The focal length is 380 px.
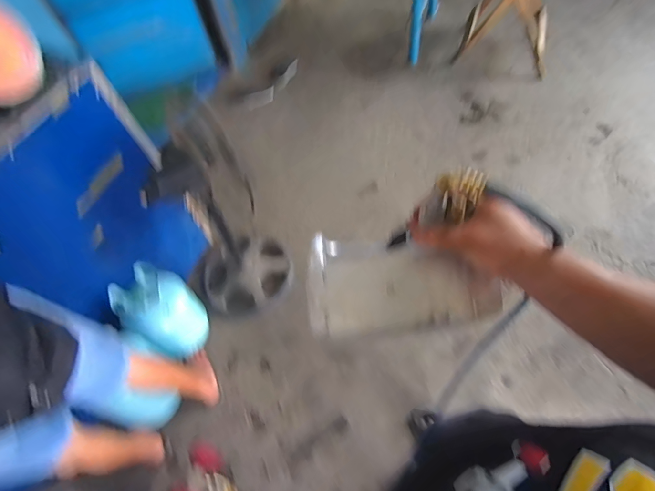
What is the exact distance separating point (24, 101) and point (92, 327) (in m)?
0.596

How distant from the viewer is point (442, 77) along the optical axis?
230.4 cm

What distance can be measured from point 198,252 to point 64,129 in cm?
73.0

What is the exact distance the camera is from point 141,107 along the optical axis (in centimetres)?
242.0

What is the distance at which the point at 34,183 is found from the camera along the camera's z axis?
105.5 centimetres

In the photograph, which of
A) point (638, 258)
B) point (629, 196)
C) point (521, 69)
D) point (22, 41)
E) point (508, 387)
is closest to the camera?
point (22, 41)

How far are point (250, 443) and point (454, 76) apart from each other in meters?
2.221

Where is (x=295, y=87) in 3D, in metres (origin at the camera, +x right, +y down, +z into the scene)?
(-0.208, -1.051, 2.525)

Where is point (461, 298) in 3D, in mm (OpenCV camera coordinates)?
(162, 64, 442)

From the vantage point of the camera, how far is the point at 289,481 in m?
1.309

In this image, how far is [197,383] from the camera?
1.365m

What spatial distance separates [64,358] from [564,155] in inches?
89.64

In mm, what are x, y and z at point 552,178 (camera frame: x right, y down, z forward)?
(1213, -361, 1943)

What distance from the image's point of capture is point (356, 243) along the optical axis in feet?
6.275

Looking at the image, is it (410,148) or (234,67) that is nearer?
(410,148)

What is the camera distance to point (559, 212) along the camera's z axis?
6.191 ft

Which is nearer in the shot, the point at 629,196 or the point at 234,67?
the point at 629,196

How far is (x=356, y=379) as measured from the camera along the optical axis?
146.5cm

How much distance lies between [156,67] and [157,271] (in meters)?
1.546

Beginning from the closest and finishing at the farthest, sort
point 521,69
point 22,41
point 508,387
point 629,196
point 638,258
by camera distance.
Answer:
point 22,41
point 508,387
point 638,258
point 629,196
point 521,69

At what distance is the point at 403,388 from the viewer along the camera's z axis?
1466mm

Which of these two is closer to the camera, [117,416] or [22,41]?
[22,41]

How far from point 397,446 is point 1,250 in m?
1.322
